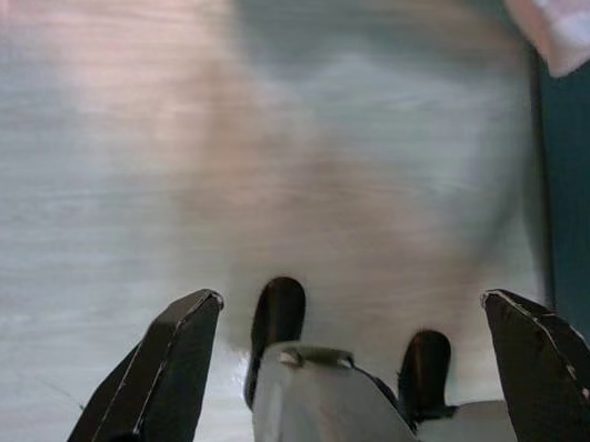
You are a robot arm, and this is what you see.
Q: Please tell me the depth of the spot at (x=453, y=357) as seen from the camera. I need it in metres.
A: 0.675 metres
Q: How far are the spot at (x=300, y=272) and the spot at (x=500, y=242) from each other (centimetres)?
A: 34.6 centimetres
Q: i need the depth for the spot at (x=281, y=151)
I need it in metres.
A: 0.641 metres
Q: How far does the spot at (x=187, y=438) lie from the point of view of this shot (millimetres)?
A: 86 millimetres
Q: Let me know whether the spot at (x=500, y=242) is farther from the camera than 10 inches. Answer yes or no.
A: Yes
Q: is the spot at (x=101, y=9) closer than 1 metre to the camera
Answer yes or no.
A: Yes
